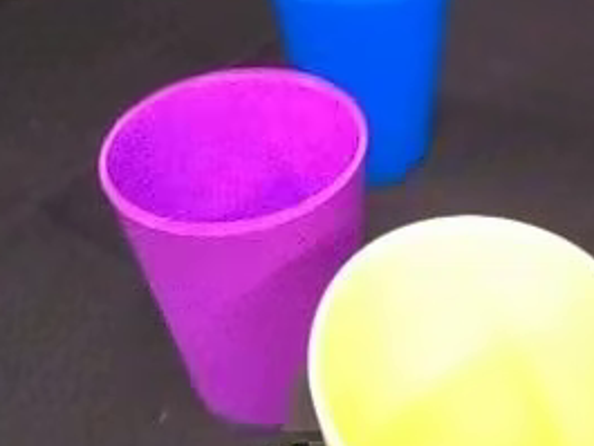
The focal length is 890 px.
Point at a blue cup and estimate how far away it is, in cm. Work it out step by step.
Location: (384, 45)
Opposite edges: (288, 51), (440, 51)
Size in the image = 440 - 288 = 152 px
Physical size ≈ 5.2 cm
Depth = focal length × physical size / size in the image = 890 × 5.2 / 152 = 30.4 cm
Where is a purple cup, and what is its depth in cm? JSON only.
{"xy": [234, 173], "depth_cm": 25.0}
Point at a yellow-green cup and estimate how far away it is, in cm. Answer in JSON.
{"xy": [483, 370], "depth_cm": 17.9}
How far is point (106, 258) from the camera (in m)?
0.297
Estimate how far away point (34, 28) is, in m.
0.430
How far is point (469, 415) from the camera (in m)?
0.183
